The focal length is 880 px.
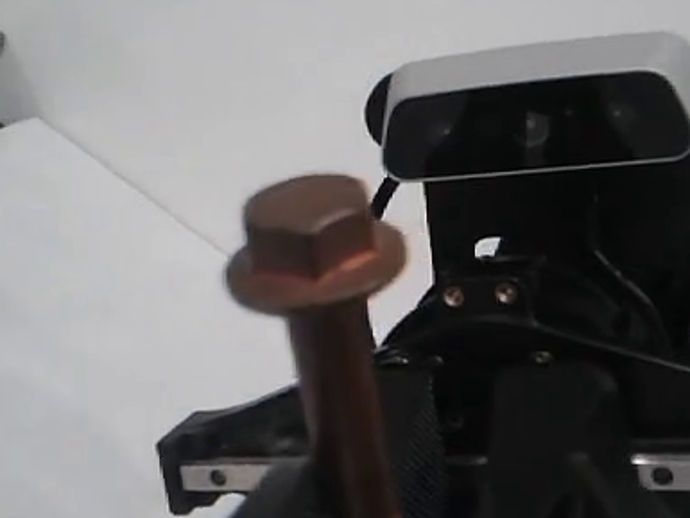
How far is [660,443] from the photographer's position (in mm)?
177

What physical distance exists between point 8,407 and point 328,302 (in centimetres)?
40.6

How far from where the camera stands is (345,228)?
10.1 cm

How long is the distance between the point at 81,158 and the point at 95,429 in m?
0.35

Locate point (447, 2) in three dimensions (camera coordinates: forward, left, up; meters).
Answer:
(0.699, -0.081, 0.202)

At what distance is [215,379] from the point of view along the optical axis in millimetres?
599

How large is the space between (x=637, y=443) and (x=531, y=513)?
0.05 meters

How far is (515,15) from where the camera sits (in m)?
0.69

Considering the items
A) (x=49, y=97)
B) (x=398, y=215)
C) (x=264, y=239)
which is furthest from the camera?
(x=49, y=97)

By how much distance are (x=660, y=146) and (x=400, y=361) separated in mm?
73

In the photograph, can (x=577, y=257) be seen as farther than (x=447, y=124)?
Yes

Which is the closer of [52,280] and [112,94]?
[52,280]

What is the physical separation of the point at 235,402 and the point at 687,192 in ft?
1.37

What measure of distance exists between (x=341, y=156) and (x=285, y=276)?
654 mm

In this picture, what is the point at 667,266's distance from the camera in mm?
226

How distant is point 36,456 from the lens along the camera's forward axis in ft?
1.46

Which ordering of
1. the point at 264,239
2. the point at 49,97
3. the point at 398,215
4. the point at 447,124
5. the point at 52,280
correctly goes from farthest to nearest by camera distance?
the point at 49,97 > the point at 398,215 > the point at 52,280 > the point at 447,124 > the point at 264,239

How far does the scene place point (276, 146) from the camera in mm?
762

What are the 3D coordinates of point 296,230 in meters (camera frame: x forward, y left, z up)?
(0.099, 0.005, 0.003)

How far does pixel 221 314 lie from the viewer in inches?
26.91

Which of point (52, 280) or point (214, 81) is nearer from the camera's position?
point (52, 280)

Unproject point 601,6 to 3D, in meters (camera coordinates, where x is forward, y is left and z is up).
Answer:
(0.671, -0.197, 0.194)

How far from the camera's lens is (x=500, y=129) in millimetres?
189
